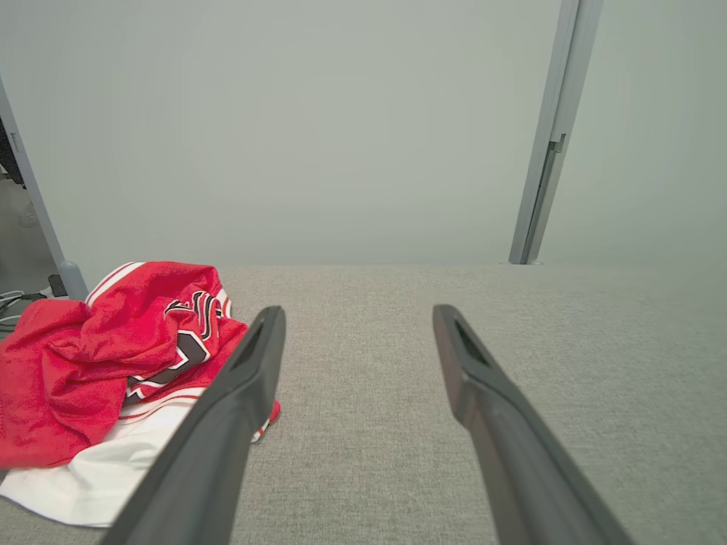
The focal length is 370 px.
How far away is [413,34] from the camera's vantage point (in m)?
0.626

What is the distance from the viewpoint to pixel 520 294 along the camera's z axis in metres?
0.410

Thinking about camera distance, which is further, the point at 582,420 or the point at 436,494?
the point at 582,420

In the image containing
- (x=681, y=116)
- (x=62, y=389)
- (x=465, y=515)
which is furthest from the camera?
(x=681, y=116)

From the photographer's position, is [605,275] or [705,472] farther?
[605,275]

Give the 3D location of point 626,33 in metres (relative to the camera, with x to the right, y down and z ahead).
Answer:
(0.450, -0.409, 0.624)

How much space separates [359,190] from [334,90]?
181 millimetres

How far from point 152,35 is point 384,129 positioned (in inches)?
16.38

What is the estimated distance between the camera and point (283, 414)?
0.257 m

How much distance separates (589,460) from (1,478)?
1.216ft

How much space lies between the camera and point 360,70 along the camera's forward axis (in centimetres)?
65.0

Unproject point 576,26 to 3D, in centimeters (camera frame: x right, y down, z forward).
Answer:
(36.1, -41.7, 62.6)

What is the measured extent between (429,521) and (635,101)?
2.633 feet

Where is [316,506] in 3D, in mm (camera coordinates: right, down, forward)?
(-26, 131, 202)

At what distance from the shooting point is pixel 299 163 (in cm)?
71.9

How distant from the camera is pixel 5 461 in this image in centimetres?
21.1

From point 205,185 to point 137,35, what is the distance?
26.2 cm

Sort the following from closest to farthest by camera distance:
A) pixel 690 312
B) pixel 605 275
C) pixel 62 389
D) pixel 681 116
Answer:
pixel 62 389, pixel 690 312, pixel 605 275, pixel 681 116

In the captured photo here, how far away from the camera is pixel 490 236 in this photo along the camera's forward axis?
30.92 inches

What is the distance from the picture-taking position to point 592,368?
29.4 centimetres

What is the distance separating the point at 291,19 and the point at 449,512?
708mm

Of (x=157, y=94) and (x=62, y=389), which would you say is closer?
(x=62, y=389)

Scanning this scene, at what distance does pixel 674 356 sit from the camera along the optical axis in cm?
30.6
